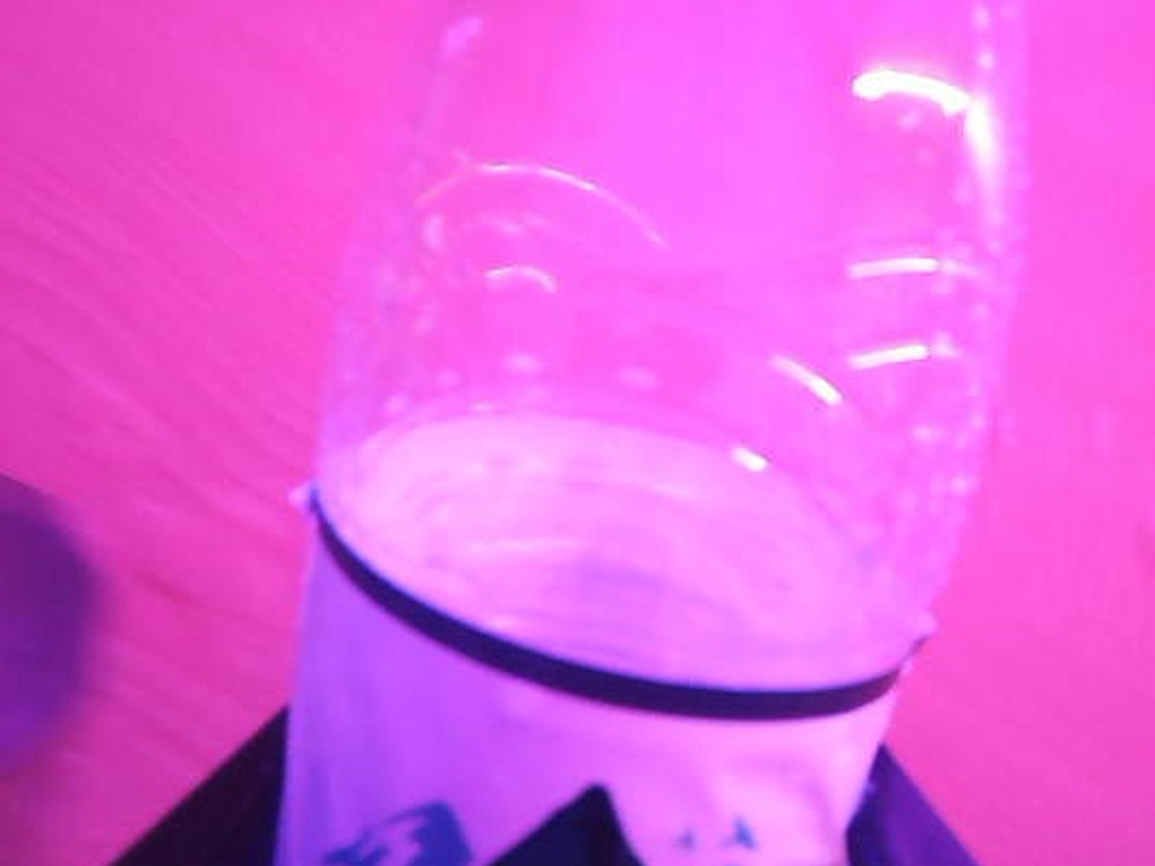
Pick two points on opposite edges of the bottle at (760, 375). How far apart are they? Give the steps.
Actual size ≈ 14.6 cm
Endpoints: (340, 331), (987, 399)
Apparent size = √((987 − 340)² + (399 − 331)²) = 651 px
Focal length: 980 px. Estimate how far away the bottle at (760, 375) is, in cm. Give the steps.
Distance from the camera = focal length × actual size ÷ apparent size = 980 × 14.6 ÷ 651 = 22.0 cm
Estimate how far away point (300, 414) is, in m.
0.23
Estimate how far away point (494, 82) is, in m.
0.23
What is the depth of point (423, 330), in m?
0.23
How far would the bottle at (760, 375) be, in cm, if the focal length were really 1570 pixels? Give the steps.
Distance from the camera = focal length × actual size ÷ apparent size = 1570 × 14.6 ÷ 651 = 35.2 cm
